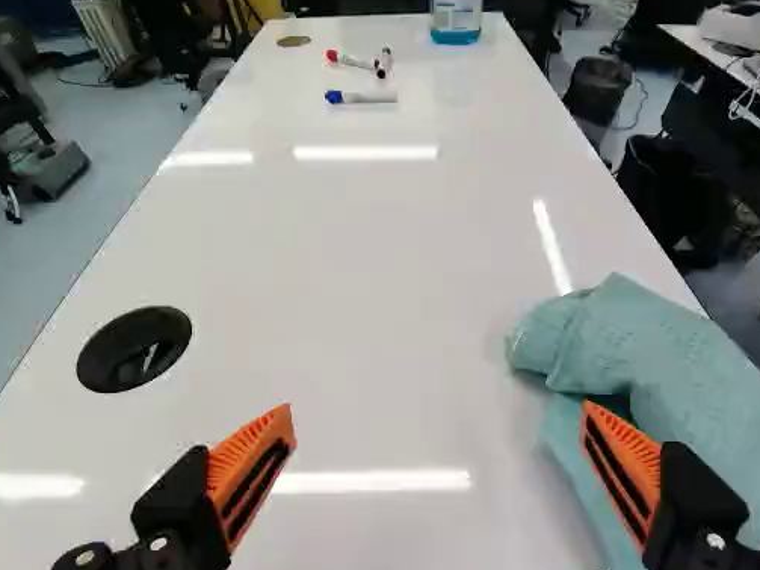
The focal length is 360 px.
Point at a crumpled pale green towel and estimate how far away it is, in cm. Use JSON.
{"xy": [677, 390], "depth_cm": 22.0}
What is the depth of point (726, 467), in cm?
19.7
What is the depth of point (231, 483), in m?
0.126
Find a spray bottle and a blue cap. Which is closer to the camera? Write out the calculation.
Spray bottle: at (457, 3), depth ≈ 71.5 cm
Blue cap: at (334, 96), depth ≈ 59.6 cm
Comparison: 59.6 < 71.5
Closer: blue cap
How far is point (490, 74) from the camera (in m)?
0.679
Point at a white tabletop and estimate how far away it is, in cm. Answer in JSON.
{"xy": [357, 259], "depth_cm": 36.9}
